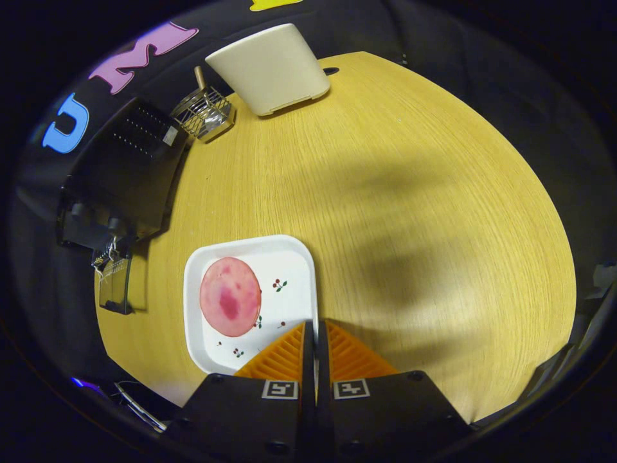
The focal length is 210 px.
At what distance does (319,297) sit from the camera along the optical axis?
16.5 cm

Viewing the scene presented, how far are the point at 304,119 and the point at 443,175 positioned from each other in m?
0.188

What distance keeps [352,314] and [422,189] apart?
0.444 ft

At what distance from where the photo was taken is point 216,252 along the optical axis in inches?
7.99

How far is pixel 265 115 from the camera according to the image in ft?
0.908

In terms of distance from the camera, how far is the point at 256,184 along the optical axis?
0.230 metres

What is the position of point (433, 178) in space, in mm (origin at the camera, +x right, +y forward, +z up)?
(112, 160, 56)

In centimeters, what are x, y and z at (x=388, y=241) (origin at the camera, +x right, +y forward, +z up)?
(6.4, 16.0, -0.9)

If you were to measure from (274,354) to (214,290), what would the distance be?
12.6 centimetres

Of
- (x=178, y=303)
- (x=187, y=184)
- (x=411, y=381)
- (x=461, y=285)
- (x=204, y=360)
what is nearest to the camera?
(x=411, y=381)

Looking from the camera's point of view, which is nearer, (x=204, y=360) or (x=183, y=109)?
(x=204, y=360)

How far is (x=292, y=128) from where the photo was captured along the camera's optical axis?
0.242 metres

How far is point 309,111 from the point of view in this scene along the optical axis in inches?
9.61

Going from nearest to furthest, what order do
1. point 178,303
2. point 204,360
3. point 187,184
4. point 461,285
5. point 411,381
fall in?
point 411,381 → point 461,285 → point 204,360 → point 178,303 → point 187,184

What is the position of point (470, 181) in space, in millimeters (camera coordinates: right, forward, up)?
(147, 146, 56)

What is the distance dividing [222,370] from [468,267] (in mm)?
255

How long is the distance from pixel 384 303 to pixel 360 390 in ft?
0.317

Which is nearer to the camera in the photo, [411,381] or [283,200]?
[411,381]

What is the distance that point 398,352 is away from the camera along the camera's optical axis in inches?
5.01

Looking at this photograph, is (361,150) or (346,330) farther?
(361,150)

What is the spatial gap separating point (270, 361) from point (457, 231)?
170 mm

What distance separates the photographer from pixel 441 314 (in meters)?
0.125

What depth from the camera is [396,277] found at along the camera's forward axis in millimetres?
148
